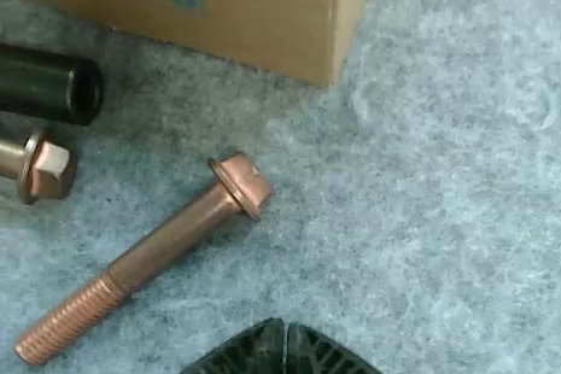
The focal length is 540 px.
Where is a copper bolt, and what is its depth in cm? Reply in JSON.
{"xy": [240, 188], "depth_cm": 13.8}
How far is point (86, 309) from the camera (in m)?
0.137
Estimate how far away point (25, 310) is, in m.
0.144
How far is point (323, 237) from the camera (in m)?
0.147
